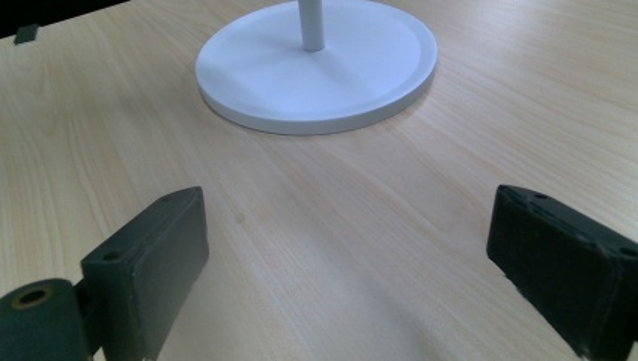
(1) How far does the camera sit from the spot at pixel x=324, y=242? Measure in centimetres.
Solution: 17.1 centimetres
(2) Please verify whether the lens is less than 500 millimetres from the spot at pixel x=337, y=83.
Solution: yes
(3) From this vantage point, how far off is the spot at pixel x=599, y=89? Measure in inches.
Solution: 9.3 inches
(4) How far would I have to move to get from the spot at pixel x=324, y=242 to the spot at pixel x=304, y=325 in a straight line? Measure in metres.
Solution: 0.042 metres
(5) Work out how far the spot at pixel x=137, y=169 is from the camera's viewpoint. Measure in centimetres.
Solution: 21.8 centimetres
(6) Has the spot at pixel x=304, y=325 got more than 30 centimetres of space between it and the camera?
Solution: no
